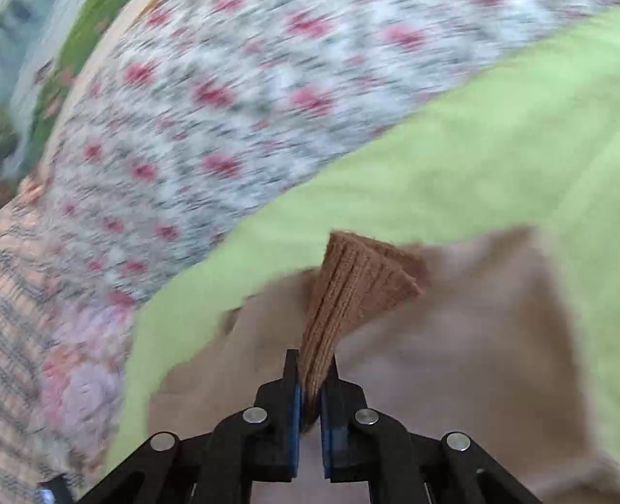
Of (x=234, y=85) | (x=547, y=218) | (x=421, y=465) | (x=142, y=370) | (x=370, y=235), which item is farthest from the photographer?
(x=142, y=370)

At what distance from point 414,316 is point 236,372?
0.463 ft

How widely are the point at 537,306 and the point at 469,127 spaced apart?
0.201 metres

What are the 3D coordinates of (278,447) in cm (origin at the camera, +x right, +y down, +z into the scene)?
(-0.8, 5.0, 6.5)

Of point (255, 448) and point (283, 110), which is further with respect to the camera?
point (283, 110)

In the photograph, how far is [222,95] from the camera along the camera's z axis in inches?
12.94

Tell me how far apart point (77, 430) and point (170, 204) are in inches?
20.52

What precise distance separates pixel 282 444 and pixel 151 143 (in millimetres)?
413

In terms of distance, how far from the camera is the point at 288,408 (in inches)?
3.05

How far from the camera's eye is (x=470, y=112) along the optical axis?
262 millimetres

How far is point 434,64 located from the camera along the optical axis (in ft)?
0.964

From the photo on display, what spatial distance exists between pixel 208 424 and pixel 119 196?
1.265ft

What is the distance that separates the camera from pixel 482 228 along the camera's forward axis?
0.213m

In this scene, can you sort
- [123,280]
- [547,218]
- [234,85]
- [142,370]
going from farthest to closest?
1. [123,280]
2. [142,370]
3. [234,85]
4. [547,218]

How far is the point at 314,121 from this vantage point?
0.349m

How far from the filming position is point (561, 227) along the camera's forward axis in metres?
0.160

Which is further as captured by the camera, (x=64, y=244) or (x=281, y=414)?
(x=64, y=244)

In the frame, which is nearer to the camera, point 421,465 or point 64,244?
point 421,465

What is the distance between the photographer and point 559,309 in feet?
0.419

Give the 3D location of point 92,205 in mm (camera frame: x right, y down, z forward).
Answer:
(-382, -93, 423)

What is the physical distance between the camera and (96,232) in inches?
18.19

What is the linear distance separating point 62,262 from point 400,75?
0.751m

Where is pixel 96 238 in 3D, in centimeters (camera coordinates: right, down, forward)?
(-41.2, -3.8, 47.2)
